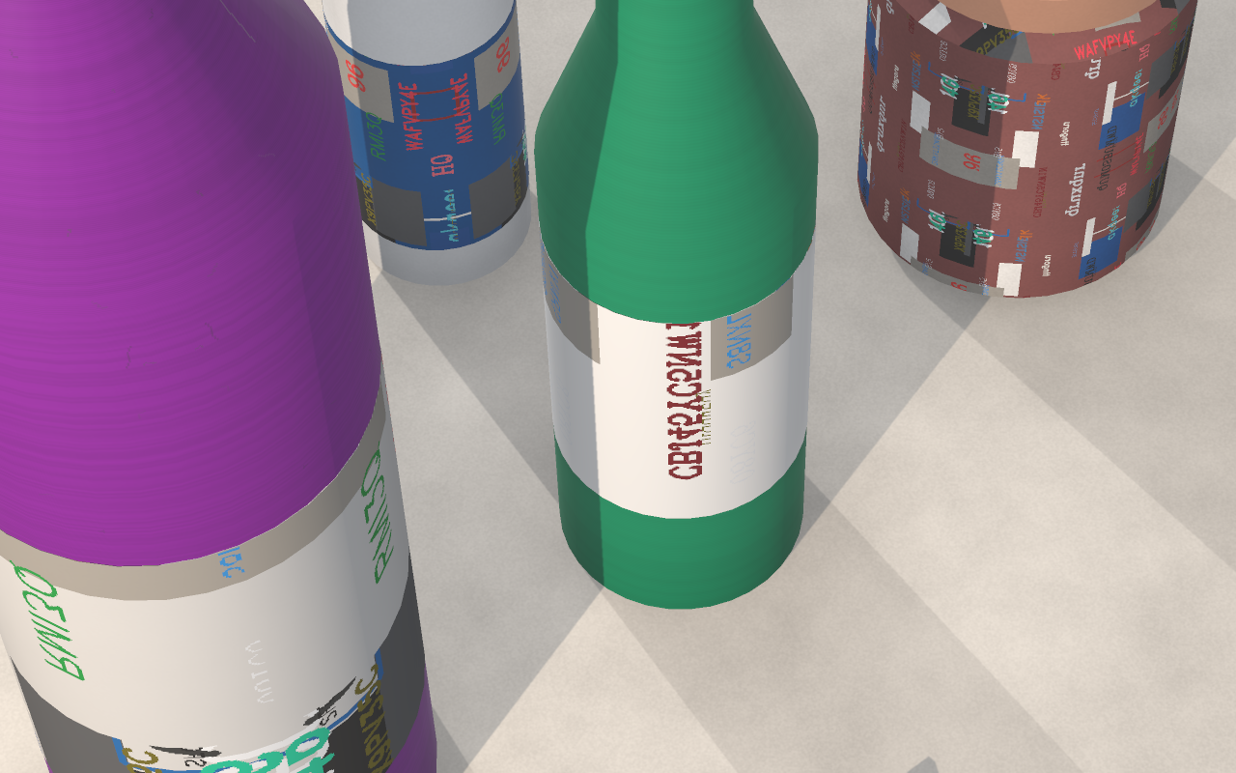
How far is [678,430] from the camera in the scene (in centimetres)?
70.2

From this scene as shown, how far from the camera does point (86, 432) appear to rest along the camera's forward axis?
1.822 feet

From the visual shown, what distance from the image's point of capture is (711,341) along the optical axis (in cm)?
67.7

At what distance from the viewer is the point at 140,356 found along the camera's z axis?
0.539m

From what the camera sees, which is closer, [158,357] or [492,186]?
[158,357]

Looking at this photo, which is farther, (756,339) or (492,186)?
(492,186)

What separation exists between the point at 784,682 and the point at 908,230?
0.127m

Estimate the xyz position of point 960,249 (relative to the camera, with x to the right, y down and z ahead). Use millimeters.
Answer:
(86, -34, 798)

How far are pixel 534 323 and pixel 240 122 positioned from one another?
0.955 feet

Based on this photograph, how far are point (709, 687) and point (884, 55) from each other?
6.22 inches

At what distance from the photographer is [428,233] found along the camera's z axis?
0.805 metres

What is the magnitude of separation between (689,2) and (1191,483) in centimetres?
23.3

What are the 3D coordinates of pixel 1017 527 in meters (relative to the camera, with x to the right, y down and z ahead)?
(0.097, 0.034, 0.775)

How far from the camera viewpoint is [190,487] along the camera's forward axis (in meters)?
0.573

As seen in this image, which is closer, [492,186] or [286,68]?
[286,68]

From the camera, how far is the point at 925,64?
0.753m

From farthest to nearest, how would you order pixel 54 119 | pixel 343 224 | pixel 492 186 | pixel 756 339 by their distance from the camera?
pixel 492 186 > pixel 756 339 > pixel 343 224 > pixel 54 119

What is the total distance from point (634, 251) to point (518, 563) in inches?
5.60

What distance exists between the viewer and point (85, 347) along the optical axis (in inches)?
21.06

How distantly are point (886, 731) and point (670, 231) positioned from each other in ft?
0.512

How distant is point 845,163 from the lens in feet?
2.766

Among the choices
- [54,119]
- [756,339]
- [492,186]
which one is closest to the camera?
[54,119]

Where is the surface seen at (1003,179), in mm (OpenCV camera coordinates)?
(94, -50, 771)
